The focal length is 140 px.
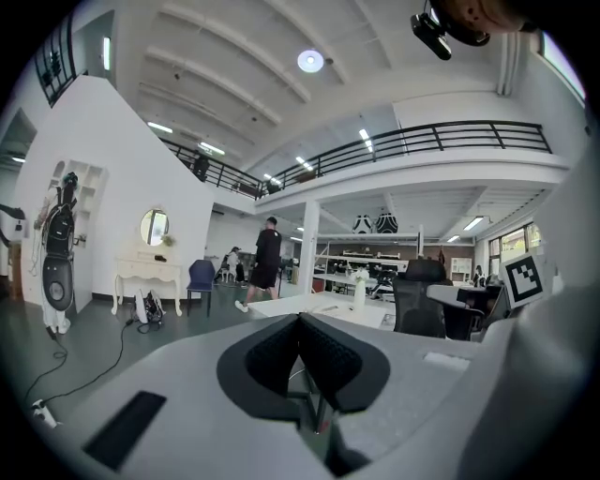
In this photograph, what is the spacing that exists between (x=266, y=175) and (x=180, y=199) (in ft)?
23.562

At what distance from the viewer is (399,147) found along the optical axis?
2.146 meters

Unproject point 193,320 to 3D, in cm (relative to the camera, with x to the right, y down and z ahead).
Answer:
(-146.3, 110.9, 156.7)

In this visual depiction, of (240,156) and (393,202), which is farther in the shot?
(240,156)

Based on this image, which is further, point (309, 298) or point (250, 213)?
point (250, 213)

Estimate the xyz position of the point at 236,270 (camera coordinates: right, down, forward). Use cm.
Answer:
(-196.1, 93.8, 427.1)

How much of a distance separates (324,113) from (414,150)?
2.997 m

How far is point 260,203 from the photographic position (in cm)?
442.8

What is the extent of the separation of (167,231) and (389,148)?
4.151m

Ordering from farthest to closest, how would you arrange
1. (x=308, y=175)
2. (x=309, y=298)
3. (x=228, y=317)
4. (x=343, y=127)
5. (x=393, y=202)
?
(x=343, y=127) > (x=308, y=175) > (x=393, y=202) > (x=228, y=317) > (x=309, y=298)

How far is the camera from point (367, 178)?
223.2cm

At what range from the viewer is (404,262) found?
1784 mm

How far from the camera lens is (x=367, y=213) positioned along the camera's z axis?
12.811 feet

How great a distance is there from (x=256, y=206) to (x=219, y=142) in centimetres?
452.8

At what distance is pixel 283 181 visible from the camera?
429.4cm

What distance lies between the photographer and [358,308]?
854 mm

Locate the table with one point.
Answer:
[327, 307]

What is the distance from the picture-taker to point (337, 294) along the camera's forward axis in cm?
294.3
